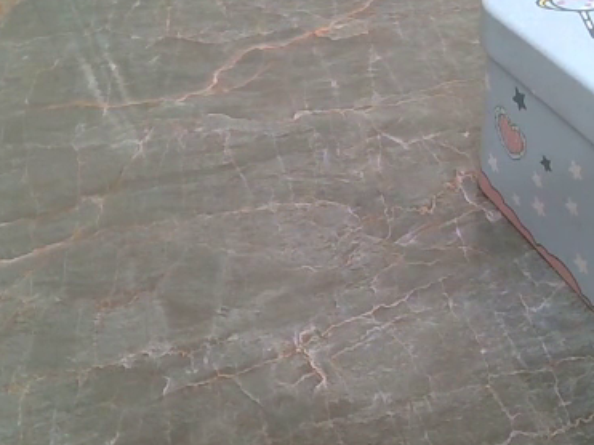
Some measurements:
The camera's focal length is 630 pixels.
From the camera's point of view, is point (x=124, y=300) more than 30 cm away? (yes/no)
No
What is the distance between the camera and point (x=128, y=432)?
~19 cm
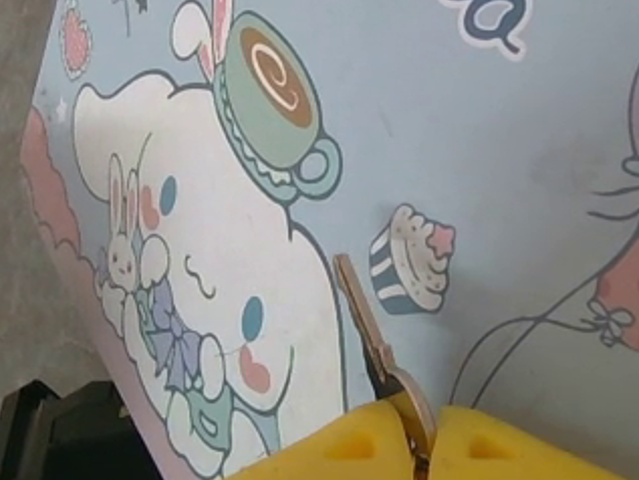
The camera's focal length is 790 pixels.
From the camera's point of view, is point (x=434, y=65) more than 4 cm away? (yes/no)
Yes
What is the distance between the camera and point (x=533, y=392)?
~9 cm
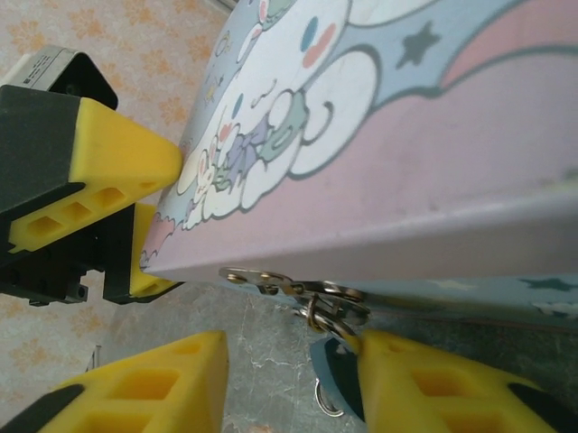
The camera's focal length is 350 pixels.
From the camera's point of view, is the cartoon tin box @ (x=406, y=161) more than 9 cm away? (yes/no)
No
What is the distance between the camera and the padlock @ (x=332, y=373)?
~10 cm
